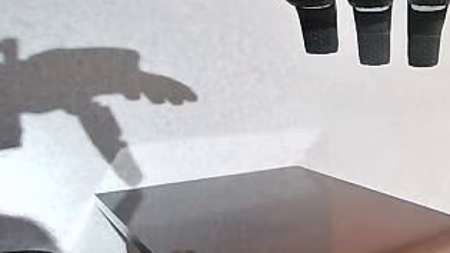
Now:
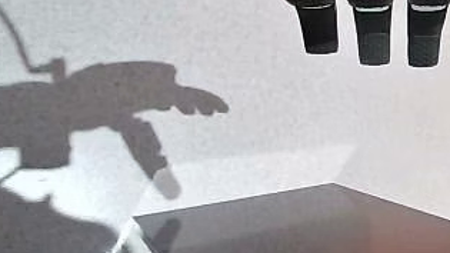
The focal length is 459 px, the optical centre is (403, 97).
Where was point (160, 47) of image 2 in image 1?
[124, 27]
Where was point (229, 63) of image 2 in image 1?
[194, 44]
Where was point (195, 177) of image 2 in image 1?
[158, 157]
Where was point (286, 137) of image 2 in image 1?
[251, 119]
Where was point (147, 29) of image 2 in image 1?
[112, 8]
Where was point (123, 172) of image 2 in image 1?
[86, 149]
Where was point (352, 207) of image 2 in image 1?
[315, 187]
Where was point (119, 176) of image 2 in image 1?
[81, 153]
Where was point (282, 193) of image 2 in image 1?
[246, 174]
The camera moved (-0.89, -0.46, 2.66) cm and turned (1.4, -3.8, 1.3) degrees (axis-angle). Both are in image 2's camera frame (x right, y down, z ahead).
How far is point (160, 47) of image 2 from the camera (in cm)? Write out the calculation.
Match in image 1: (124, 27)
Lens distortion: small
Corrected for the turn = (124, 27) rotated by (-1.4, 3.8, -1.3) degrees = (164, 47)
Parallax in x = 164 − 160 = 4 px, too small to triangulate
Depth by eye ≈ 61.4 cm
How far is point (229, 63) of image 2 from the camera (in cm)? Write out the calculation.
Match in image 1: (194, 44)
Lens distortion: small
Corrected for the turn = (194, 44) rotated by (-1.4, 3.8, -1.3) degrees = (229, 61)
Parallax in y = 61 − 63 = -2 px, too small to triangulate
Depth by eye ≈ 67.1 cm
